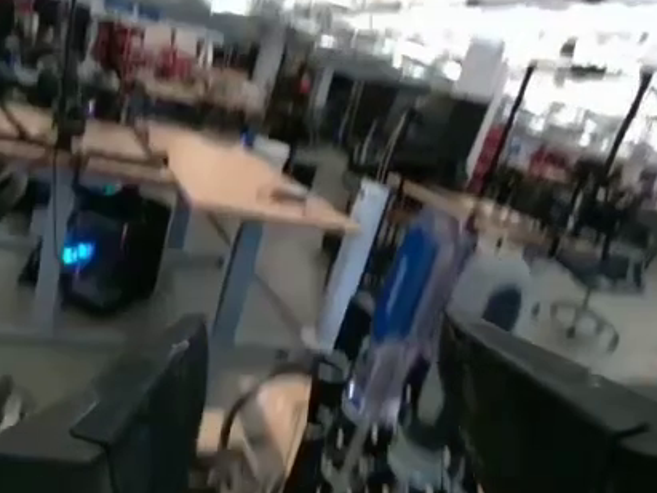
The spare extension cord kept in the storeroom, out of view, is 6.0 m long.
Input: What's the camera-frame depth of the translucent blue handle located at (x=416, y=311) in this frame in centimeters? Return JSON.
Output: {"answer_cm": 23.9}
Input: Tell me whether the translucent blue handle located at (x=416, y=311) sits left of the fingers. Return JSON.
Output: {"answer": false}
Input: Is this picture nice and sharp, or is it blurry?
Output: It is blurry, and the bright area at the top right is washed out.
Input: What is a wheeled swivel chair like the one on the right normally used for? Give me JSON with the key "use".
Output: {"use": "sitting at a desk or workbench while being able to turn and roll around"}
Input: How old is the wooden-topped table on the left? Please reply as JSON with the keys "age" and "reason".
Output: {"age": null, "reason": "The photo doesn't show how old the table is."}
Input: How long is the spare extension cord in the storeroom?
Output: 6.0 m long
